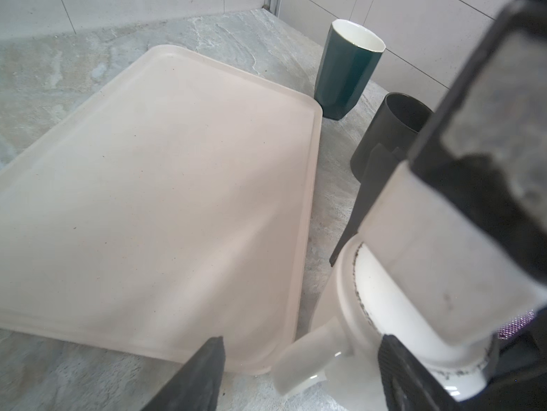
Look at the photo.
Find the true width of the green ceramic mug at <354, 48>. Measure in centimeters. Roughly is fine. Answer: 7 centimeters.
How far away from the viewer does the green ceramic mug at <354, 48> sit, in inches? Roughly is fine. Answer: 12 inches.
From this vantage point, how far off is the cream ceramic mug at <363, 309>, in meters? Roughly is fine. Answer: 0.10 meters.
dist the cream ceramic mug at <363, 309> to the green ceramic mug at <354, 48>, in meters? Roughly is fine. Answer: 0.32 meters.
